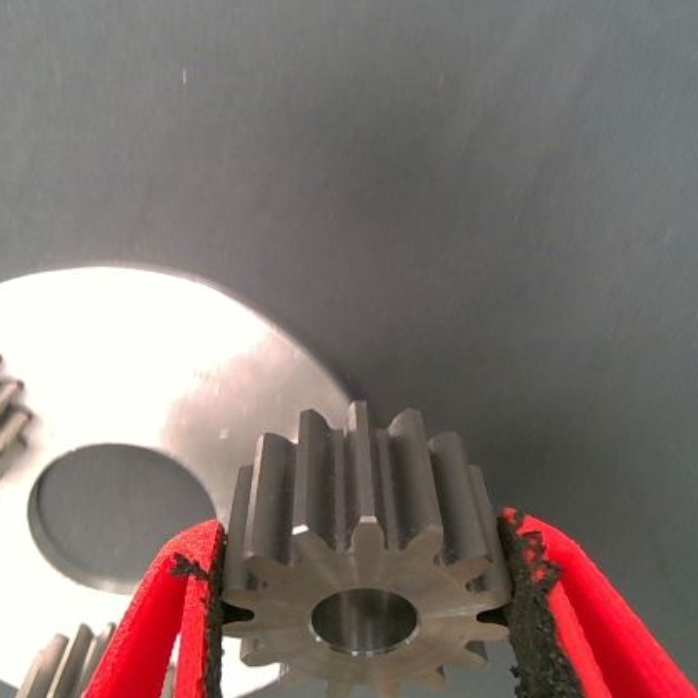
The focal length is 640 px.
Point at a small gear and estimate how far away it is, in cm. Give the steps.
Position in the image: (365, 558)
Edge pixels: (230, 546), (501, 555)
Apparent size = √((501 - 230)² + (555 - 546)²) = 271 px
Real size ≈ 3.7 cm
Depth = focal length · real size / apparent size = 640 · 3.7 / 271 = 8.7 cm
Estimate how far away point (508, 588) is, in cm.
8.4
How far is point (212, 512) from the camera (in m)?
0.17
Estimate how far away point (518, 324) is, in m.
0.16
